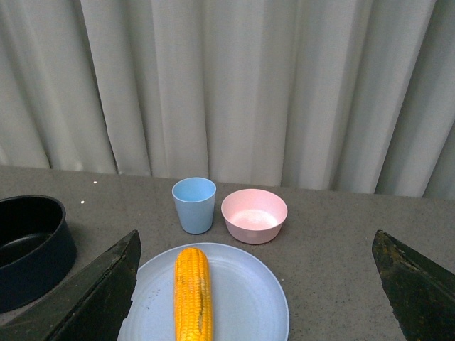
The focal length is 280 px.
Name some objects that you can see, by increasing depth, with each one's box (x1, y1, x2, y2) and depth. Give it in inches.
- yellow corn cob: [174, 247, 213, 341]; 13.4 in
- black pot: [0, 195, 76, 313]; 14.8 in
- light blue plate: [118, 243, 289, 341]; 15.3 in
- blue cup: [172, 178, 216, 234]; 21.1 in
- pink bowl: [221, 189, 287, 244]; 21.8 in

